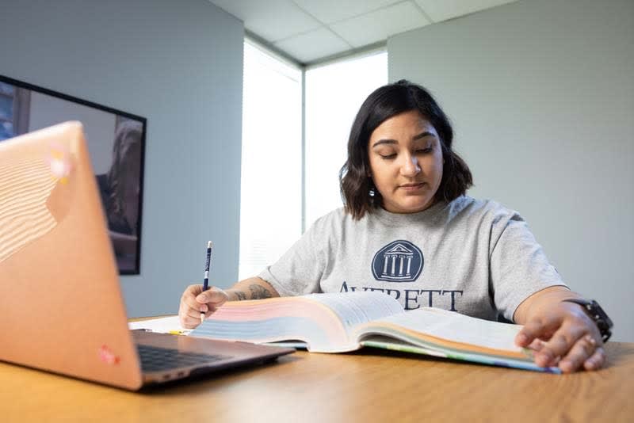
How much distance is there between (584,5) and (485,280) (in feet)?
8.36

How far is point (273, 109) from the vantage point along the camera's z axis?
3812 millimetres

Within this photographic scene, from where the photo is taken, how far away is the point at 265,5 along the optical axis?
317cm

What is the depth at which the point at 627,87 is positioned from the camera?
108 inches

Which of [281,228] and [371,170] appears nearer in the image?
[371,170]

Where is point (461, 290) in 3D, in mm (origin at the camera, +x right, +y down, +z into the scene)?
(337, 184, 1139)

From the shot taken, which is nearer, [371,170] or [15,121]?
[371,170]

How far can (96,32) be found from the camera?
7.93ft

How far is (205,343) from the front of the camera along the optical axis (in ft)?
2.16

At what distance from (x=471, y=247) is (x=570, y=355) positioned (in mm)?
600

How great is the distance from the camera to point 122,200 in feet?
8.09

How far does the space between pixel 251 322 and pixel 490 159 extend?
2718 millimetres

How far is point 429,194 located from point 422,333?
68cm

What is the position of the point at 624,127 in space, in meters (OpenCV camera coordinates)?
(1.72, -0.47, 2.73)

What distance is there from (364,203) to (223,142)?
200 centimetres

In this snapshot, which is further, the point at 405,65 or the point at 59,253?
the point at 405,65

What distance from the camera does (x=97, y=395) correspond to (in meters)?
0.43

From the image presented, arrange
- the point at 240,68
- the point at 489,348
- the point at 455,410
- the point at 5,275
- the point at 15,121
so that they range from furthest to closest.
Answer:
the point at 240,68, the point at 15,121, the point at 489,348, the point at 5,275, the point at 455,410

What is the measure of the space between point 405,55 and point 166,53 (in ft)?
5.52

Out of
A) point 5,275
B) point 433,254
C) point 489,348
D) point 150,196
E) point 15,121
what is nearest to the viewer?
point 5,275

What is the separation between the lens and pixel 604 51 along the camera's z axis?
9.27 feet

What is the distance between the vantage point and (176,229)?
2795 millimetres

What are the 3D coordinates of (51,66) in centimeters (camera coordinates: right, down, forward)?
(-121, -66, 222)
